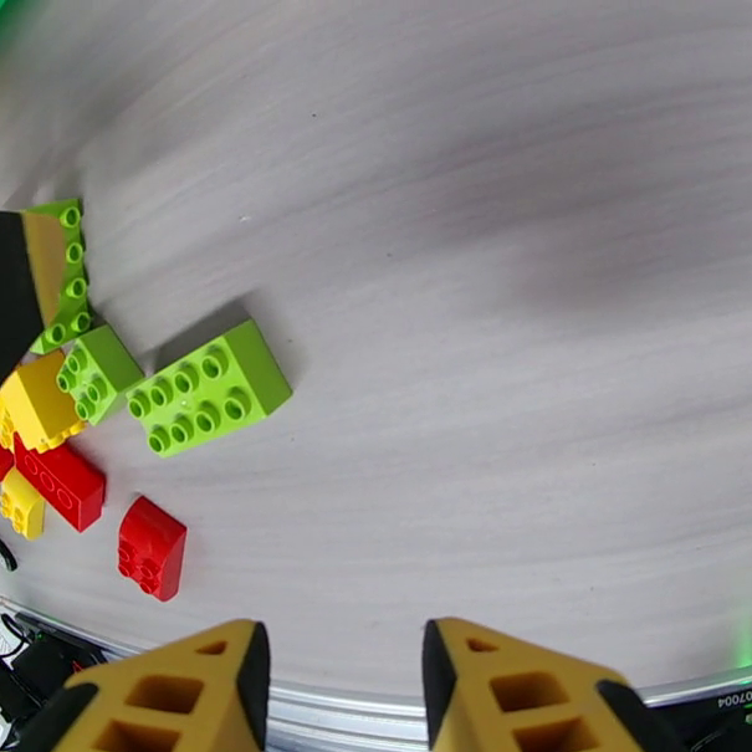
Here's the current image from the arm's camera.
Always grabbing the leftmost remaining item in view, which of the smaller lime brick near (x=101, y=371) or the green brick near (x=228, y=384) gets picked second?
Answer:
the green brick
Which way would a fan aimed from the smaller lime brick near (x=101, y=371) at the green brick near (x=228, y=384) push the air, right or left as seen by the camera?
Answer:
right
